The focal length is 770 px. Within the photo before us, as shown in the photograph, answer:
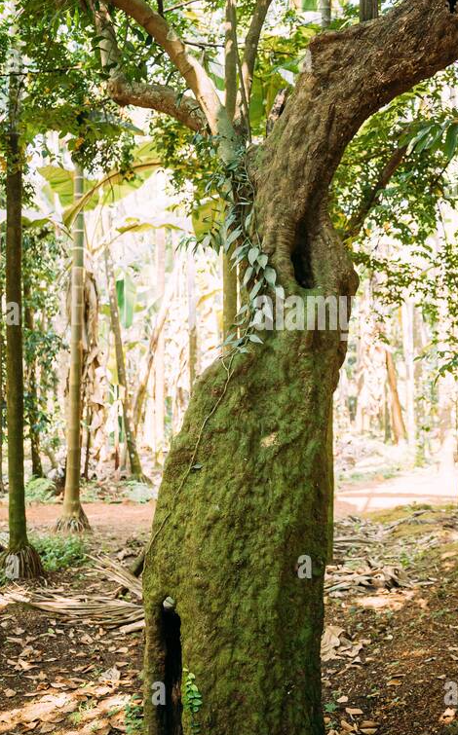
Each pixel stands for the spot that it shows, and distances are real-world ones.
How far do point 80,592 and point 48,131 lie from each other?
448 centimetres

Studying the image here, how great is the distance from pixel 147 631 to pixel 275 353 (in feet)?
4.63

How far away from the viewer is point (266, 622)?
3351 mm

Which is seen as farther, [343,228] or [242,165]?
[343,228]

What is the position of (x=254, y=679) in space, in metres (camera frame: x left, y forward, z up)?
(-0.12, 3.34, -1.36)

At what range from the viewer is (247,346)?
11.9ft

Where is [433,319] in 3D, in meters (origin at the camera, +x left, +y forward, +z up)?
(-2.14, 7.84, 0.50)

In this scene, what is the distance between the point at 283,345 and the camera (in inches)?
144

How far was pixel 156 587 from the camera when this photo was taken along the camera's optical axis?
3555 mm

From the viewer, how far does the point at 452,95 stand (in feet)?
21.3

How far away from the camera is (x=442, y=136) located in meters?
3.81

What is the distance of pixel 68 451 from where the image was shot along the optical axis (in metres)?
9.77

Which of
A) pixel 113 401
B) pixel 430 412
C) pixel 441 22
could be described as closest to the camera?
pixel 441 22

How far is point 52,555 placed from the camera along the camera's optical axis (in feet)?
27.4

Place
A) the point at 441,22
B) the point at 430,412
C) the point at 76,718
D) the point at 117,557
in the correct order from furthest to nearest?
the point at 430,412
the point at 117,557
the point at 76,718
the point at 441,22

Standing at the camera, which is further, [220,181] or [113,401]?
[113,401]

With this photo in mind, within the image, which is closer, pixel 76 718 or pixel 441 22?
pixel 441 22

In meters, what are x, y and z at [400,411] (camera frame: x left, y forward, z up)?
(-5.24, 22.90, -1.33)

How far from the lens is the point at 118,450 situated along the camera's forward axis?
1678 centimetres

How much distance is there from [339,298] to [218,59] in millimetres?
6501

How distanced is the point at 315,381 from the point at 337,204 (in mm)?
4438

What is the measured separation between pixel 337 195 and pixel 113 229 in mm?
9381

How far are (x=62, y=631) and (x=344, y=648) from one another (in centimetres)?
241
